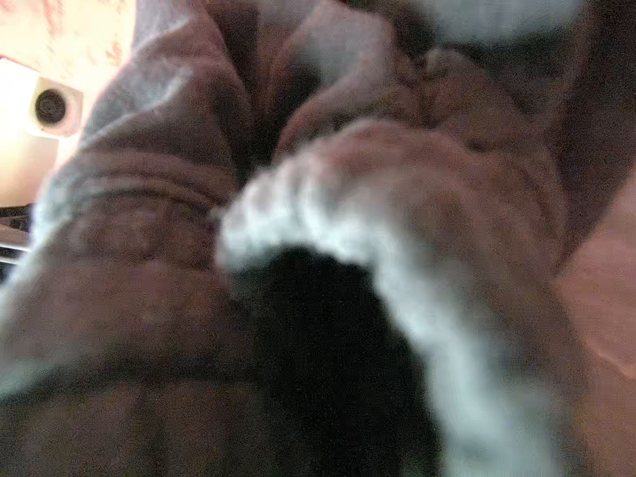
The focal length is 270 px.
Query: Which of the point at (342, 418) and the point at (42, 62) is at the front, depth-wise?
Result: point at (342, 418)
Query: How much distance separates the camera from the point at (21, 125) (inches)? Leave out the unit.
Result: 5.8
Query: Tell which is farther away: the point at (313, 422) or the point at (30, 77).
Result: point at (30, 77)
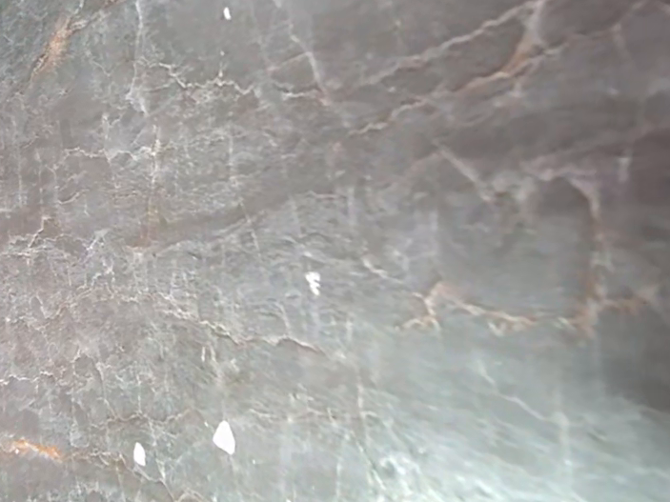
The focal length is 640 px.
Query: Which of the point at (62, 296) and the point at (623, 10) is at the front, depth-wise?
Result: point at (623, 10)
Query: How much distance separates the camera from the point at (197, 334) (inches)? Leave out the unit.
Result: 8.1
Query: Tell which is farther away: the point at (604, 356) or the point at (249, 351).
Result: point at (249, 351)
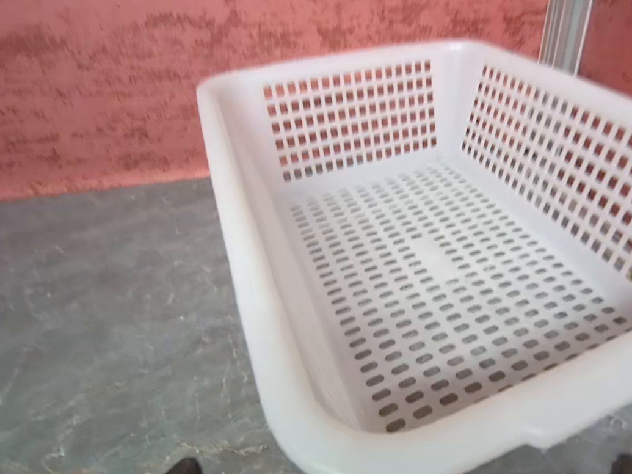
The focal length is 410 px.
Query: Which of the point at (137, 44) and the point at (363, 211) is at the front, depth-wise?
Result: point at (363, 211)
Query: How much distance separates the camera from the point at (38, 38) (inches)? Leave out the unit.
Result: 16.9
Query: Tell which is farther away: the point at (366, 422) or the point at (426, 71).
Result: point at (426, 71)
